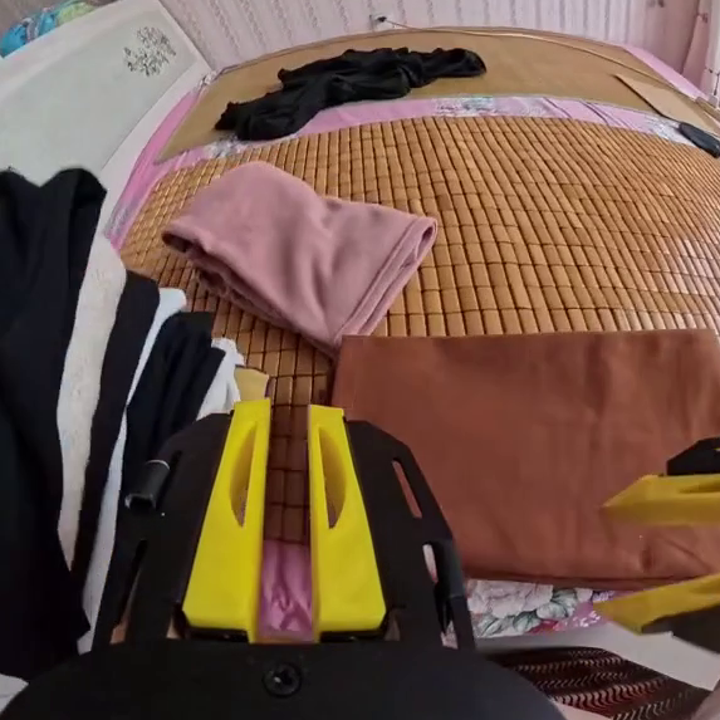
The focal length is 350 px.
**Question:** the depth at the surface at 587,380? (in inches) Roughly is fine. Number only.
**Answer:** 14

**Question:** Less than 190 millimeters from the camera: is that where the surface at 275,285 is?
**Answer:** no

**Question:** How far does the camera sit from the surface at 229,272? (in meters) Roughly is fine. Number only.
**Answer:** 0.49

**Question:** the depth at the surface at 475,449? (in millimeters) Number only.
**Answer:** 335

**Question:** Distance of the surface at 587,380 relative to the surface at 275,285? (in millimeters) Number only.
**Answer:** 399

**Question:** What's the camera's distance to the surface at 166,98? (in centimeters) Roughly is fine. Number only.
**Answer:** 105

